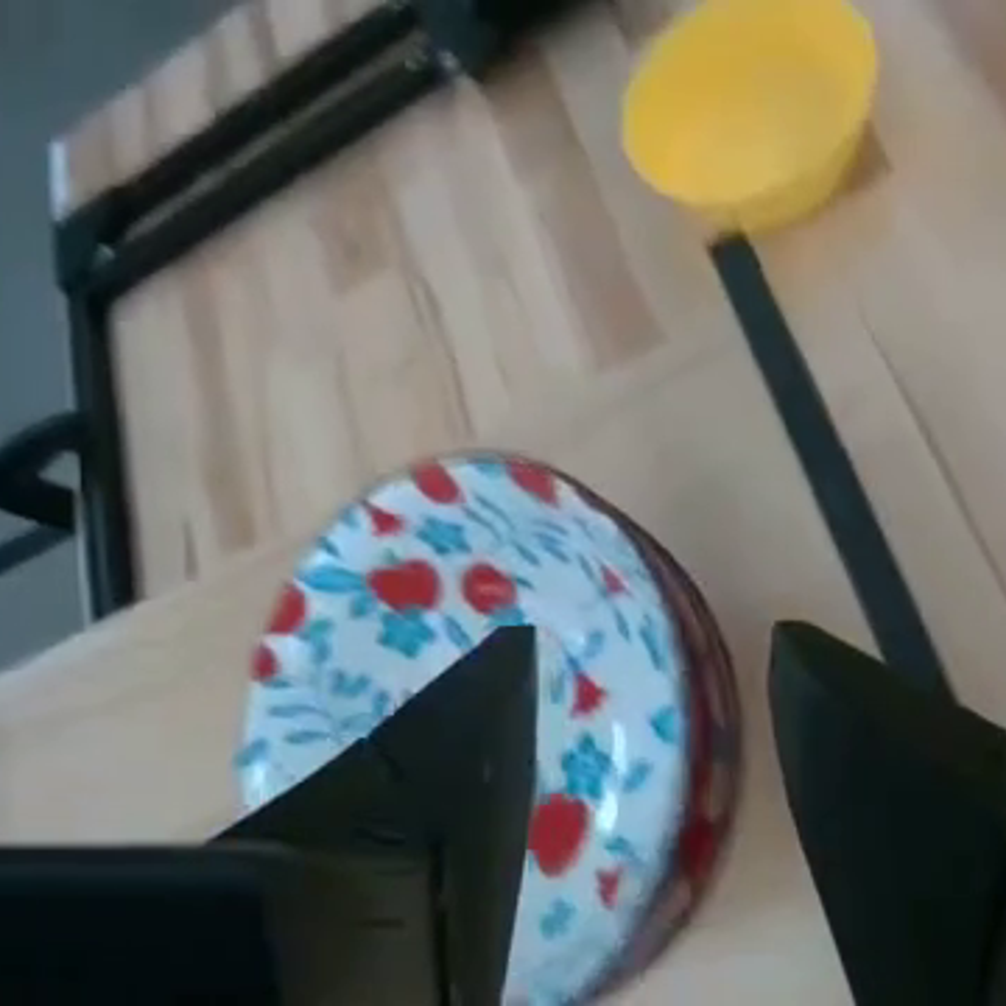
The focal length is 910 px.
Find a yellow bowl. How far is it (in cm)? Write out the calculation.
Pixel: (755, 79)
Edges: (624, 115), (867, 115)
Apparent size = 867 - 624 = 243 px
Physical size ≈ 11.1 cm
Distance from the camera = focal length × physical size / apparent size = 910 × 11.1 / 243 = 41.6 cm
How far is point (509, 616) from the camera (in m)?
0.216
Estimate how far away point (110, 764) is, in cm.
34.2
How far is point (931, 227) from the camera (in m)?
0.408
